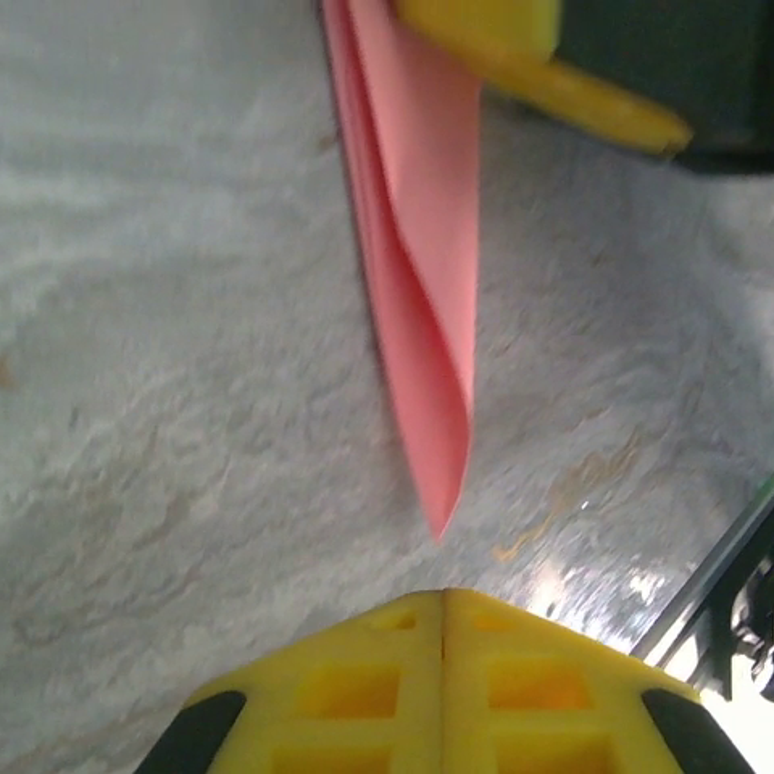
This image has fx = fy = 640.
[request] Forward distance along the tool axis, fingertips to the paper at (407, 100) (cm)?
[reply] About 7.0 centimeters, forward only.
